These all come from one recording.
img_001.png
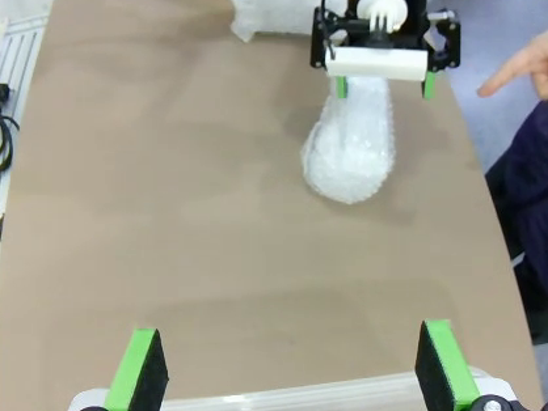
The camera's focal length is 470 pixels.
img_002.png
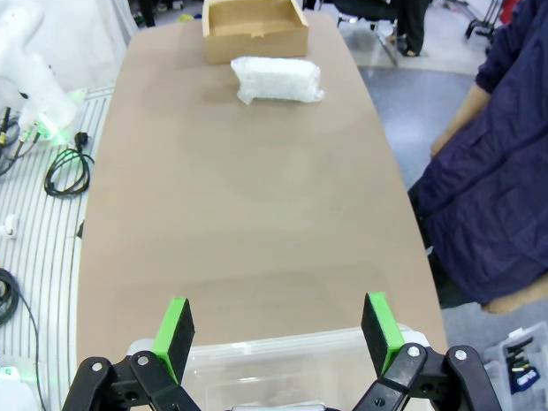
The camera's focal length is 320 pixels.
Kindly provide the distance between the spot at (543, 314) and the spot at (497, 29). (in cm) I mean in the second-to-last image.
172

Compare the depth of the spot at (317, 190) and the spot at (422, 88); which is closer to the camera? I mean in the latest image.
spot at (317, 190)

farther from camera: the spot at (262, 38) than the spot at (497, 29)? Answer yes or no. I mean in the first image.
No.

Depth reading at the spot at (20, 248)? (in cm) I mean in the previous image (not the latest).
52

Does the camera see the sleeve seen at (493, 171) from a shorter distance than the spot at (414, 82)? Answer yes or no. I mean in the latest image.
Yes.

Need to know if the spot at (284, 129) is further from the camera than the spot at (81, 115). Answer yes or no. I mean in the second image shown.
No.

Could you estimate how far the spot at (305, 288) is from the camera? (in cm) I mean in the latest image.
48

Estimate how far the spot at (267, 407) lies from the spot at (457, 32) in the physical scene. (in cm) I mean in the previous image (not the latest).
38

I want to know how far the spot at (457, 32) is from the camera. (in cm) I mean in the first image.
42

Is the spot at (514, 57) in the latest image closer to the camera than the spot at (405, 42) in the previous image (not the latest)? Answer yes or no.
No.

